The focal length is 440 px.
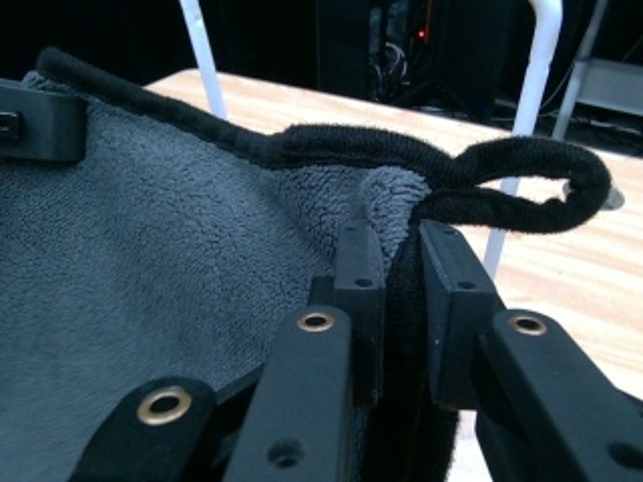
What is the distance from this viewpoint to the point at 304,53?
4.728 feet

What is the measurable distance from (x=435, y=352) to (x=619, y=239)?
309 millimetres

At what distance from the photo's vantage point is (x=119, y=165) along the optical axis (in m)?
0.162

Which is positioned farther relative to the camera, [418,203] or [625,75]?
[625,75]

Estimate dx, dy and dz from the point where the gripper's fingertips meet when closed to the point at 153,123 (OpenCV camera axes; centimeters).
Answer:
(-7.8, -4.8, 5.0)

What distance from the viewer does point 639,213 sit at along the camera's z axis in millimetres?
331

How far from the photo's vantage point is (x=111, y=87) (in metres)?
0.163

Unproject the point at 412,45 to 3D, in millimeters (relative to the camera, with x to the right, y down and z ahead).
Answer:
(392, -837, 1830)

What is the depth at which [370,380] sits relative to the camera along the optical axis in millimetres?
74

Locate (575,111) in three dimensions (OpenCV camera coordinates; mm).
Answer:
(1063, -543, 1729)

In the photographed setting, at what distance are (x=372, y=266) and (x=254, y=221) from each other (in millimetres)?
57

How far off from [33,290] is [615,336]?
29.3 cm

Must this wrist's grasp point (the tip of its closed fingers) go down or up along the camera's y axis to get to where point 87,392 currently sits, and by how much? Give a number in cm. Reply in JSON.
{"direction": "down", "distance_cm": 4.5}

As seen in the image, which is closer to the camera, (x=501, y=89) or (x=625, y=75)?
(x=625, y=75)

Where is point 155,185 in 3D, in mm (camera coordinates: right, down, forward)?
(-57, -19, 156)

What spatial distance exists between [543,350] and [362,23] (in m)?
1.580

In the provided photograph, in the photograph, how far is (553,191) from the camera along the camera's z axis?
36.1 centimetres

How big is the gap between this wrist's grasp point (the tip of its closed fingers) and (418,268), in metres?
0.022

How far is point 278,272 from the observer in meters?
0.109

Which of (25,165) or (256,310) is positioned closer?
(256,310)

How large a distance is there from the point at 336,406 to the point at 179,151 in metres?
0.127

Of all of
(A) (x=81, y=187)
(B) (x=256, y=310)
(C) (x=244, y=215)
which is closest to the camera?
(B) (x=256, y=310)

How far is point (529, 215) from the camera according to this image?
9.5 cm

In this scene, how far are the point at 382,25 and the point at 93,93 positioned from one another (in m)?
1.681

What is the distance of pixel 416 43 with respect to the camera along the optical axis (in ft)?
6.043

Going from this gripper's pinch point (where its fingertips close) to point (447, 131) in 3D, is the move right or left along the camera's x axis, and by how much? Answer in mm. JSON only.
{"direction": "right", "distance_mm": 116}

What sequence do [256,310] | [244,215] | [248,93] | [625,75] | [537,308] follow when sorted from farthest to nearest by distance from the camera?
[625,75] → [248,93] → [537,308] → [244,215] → [256,310]
